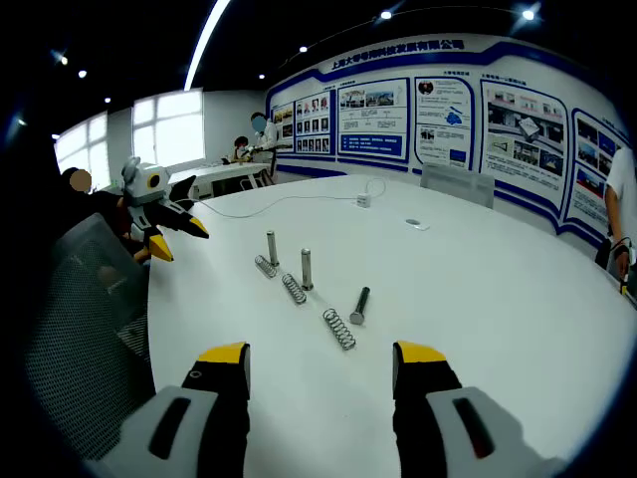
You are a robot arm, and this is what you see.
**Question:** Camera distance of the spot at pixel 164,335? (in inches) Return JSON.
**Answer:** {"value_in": 7.4}

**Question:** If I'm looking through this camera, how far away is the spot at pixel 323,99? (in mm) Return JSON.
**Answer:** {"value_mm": 2738}

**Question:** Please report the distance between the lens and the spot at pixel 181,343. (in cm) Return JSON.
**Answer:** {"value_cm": 18.3}

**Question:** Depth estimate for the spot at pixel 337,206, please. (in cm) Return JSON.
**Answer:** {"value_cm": 63.2}

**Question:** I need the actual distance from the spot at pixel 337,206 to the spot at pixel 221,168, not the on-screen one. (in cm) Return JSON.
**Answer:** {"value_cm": 223.0}

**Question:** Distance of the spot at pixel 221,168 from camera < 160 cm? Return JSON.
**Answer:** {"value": false}

